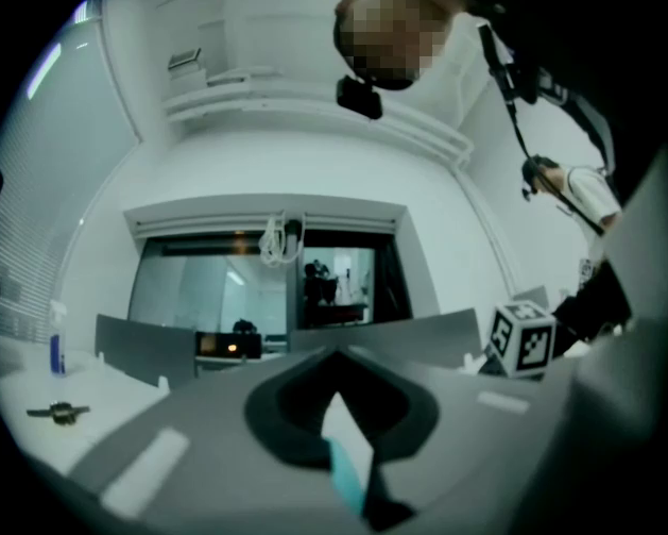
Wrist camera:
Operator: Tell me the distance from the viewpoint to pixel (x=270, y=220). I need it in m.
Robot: Approx. 0.944 metres
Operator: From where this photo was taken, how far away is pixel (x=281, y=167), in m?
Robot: Approx. 0.970 metres
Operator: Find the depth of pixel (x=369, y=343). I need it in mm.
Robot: Approx. 486 millimetres
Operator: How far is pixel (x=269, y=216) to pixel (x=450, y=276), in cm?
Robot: Approx. 122.3 centimetres
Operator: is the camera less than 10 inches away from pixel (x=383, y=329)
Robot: Nope
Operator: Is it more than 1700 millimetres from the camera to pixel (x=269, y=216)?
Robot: Nope
